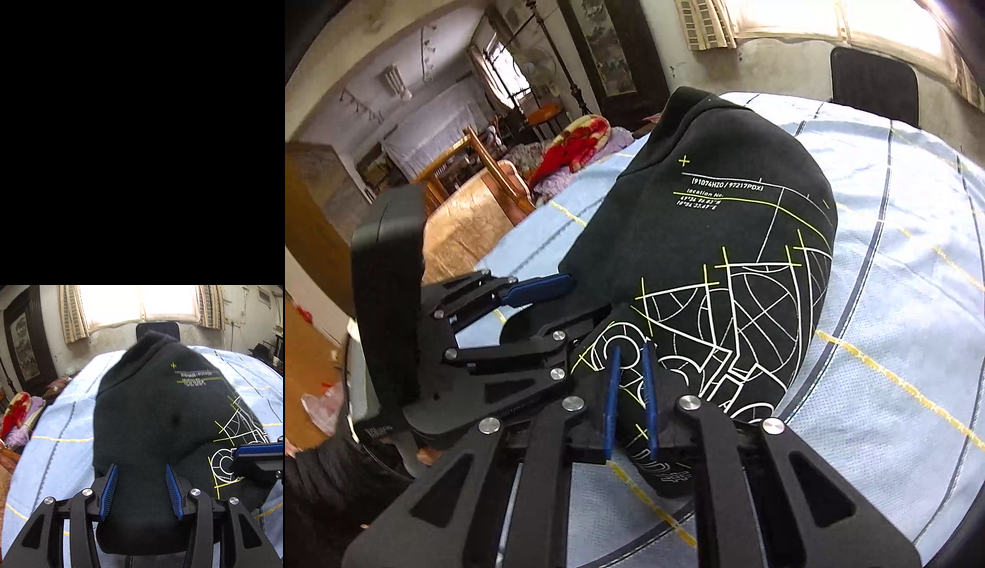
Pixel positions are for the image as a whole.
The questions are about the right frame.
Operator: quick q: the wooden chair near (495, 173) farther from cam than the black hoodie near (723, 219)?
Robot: Yes.
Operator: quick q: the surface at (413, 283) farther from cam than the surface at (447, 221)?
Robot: No.
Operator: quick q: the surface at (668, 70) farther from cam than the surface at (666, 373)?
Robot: Yes.
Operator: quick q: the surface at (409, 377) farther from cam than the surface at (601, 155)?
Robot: No.
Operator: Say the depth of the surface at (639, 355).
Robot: Roughly 11.9 cm.
